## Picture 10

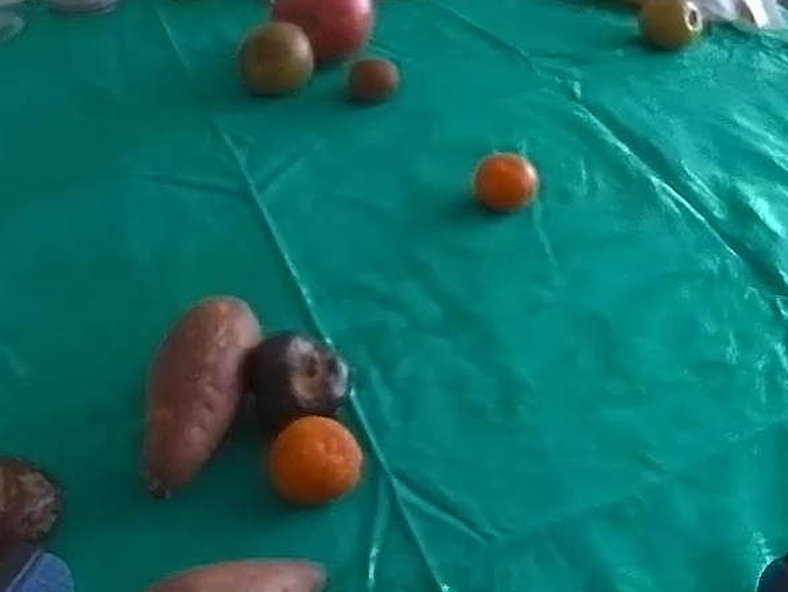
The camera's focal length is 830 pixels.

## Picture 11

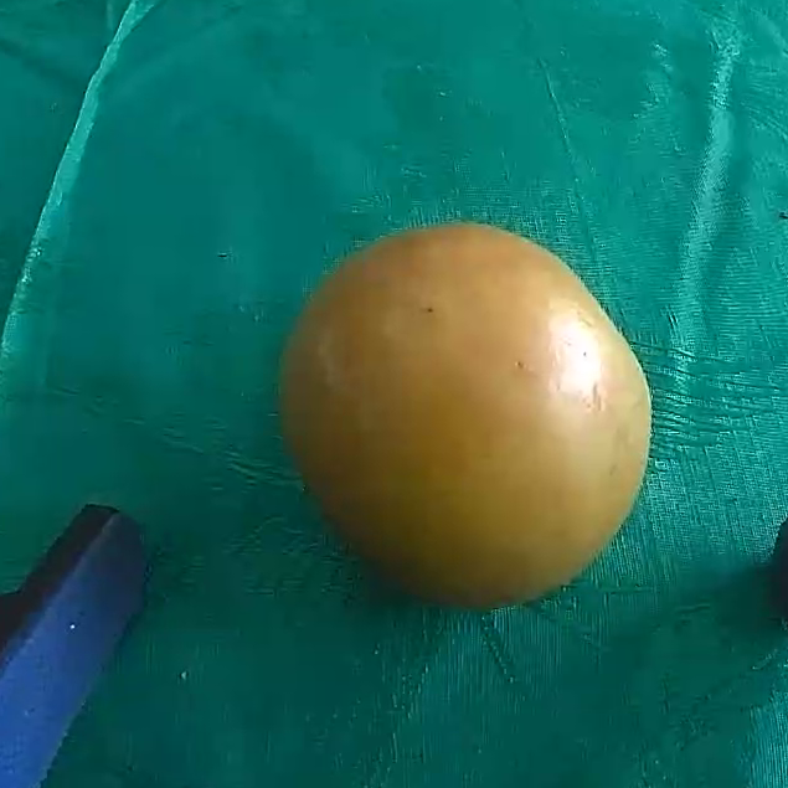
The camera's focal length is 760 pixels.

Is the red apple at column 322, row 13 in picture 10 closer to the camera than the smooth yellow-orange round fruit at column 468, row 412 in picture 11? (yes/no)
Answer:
No.
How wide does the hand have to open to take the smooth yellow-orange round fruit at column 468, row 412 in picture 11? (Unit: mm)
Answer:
40 millimeters.
